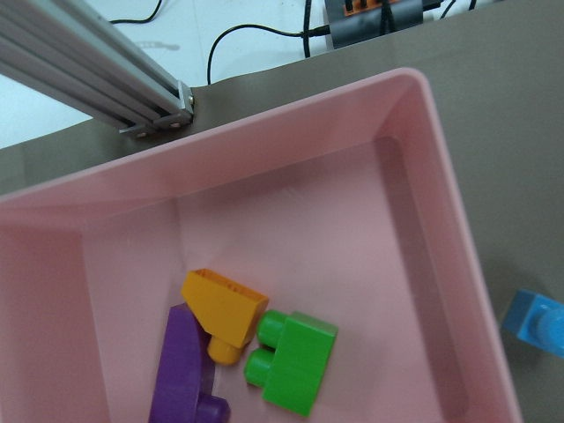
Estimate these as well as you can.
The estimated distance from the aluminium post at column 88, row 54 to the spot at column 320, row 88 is 7.2 inches.
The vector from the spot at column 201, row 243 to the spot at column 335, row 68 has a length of 7.5 inches.
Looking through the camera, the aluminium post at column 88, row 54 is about 9.5 inches away.
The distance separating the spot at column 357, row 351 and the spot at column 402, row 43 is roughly 9.9 inches.
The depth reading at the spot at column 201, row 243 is 14.1 inches.
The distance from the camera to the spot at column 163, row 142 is 14.7 inches.
